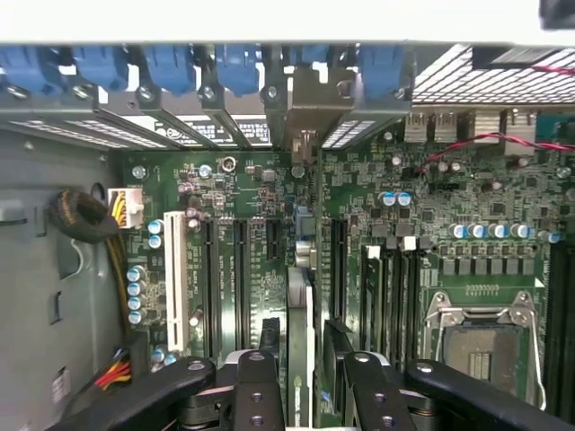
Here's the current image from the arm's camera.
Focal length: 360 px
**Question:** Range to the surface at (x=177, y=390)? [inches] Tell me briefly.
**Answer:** Approximately 3.4 in.

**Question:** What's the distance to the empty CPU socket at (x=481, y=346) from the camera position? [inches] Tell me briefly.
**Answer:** About 9.1 in from the camera.

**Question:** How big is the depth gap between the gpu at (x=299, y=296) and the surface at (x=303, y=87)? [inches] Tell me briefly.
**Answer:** Depth difference is 1.8 in.

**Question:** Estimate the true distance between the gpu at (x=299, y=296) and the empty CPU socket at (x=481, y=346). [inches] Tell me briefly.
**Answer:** Roughly 6.0 in in a straight line.

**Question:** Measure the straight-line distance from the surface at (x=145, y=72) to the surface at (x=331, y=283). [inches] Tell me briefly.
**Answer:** approx 6.4 in

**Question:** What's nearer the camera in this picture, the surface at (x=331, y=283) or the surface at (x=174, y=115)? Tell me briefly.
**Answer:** It looks like the surface at (x=174, y=115) is nearer.

